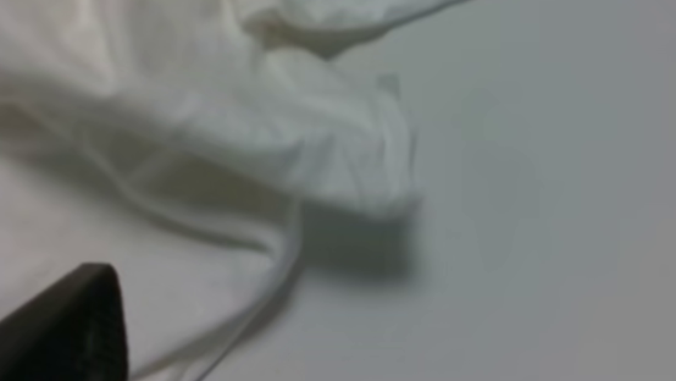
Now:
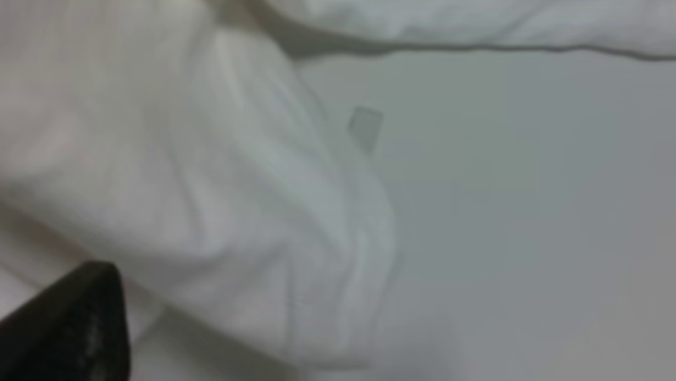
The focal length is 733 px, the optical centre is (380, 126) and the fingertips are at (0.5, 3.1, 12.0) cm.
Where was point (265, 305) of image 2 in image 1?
[337, 175]
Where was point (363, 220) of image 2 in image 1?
[385, 117]
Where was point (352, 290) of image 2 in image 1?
[388, 153]
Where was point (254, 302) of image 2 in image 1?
[330, 174]
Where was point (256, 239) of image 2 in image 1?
[314, 133]
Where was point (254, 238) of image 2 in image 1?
[313, 132]
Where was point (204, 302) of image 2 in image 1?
[301, 180]
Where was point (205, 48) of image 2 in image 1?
[261, 62]
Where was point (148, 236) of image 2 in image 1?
[250, 141]
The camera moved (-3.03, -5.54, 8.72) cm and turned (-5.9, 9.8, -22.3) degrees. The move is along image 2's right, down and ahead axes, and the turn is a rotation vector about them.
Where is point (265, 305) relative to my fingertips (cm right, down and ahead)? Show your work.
In image 1: (337, 175)
Lens distortion: small
Corrected for the turn = (337, 175) rotated by (5.9, -9.8, 22.3) degrees = (211, 56)
Disparity in y = 56 - 305 = -249 px
Pixels from centre = 56 - 126 = -70 px
Depth = (focal length × move down - pixels from centre × move ahead) / disparity = (733 × (-5.54) - (-70) × 8.72) / (-249) = (-4060.82 - (-610.4)) / (-249) = -3450.42 / (-249) = 13.9 cm
Right of the camera = (x - centre x) × depth / focal length = (265 - 380) × 13.9 / 733 = -2.2 cm
Down from the camera = (y - centre y) × depth / focal length = (305 - 126) × 13.9 / 733 = 3.4 cm
Offset = (right, down, depth) - fingertips = (-2.2, 3.4, 13.9) - (0.5, 3.1, 12.0) = (-2.7, 0.3, 1.9) cm
Would closing now pinch that exact spot? no
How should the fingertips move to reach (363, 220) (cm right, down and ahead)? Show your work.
In image 1: (385, 117)
Lens distortion: small
Corrected for the turn = (385, 117) rotated by (5.9, -9.8, 22.3) degrees = (279, 20)
Disparity in y = 20 - 220 = -200 px
Pixels from centre = 20 - 126 = -106 px
Depth = (focal length × move down - pixels from centre × move ahead) / disparity = (733 × (-5.54) - (-106) × 8.72) / (-200) = (-4060.82 - (-924.32)) / (-200) = -3136.5 / (-200) = 15.7 cm
Right of the camera = (x - centre x) × depth / focal length = (363 - 380) × 15.7 / 733 = -0.4 cm
Down from the camera = (y - centre y) × depth / focal length = (220 - 126) × 15.7 / 733 = 2.0 cm
Offset = (right, down, depth) - fingertips = (-0.4, 2.0, 15.7) - (0.5, 3.1, 12.0) = (-0.9, -1.1, 3.7) cm
Would closing now pinch that exact spot? no
